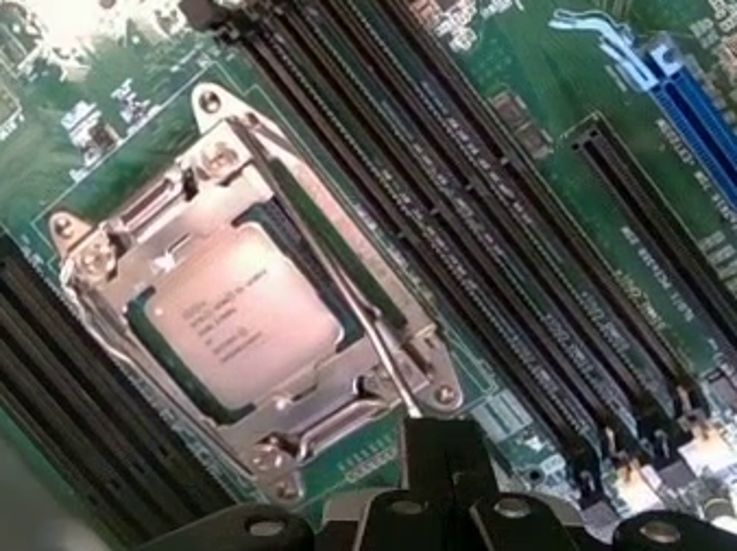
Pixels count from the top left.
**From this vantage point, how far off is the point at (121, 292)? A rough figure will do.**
Roughly 23 centimeters from the viewpoint.

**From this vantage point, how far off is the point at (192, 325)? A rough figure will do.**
Roughly 22 centimeters from the viewpoint.

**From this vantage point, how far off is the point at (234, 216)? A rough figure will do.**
Roughly 21 centimeters from the viewpoint.

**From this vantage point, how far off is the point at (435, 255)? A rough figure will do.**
Roughly 21 centimeters from the viewpoint.

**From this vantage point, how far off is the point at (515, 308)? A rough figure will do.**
Roughly 21 centimeters from the viewpoint.

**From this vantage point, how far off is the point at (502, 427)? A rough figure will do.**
Roughly 23 centimeters from the viewpoint.

